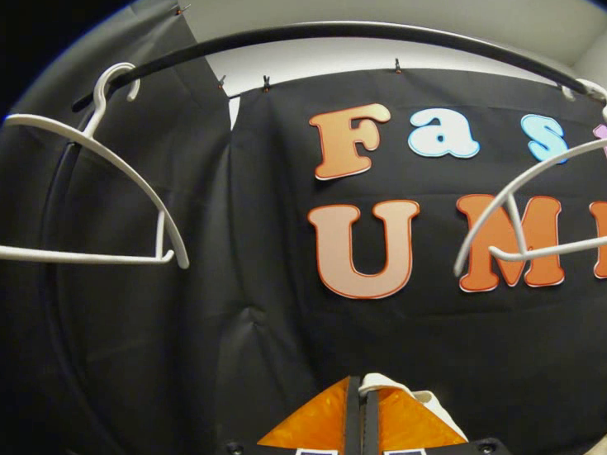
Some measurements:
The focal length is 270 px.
1. I'm trying to tell which is farther from the camera, the spot at 267,199 or the spot at 438,160.
the spot at 267,199
2. Does the camera see the spot at 577,311 at a greater distance than the spot at 257,172? Reply YES or NO.
NO
3. Depth to the spot at 391,443, please. No need to be exact. Write numbers in words.
six centimetres
4. The spot at 376,72 and the spot at 158,305: which of them is farther from the lens?
the spot at 376,72
5. Estimate how far the spot at 376,72 lies from the spot at 577,311 in the physical scene. No need to be exact. Write numbers in words.
one hundred twenty-seven centimetres
6. What's the length of the vector from the spot at 391,443 to the spot at 158,305? No need to be exact. Write numbers in words.
fifty-seven centimetres
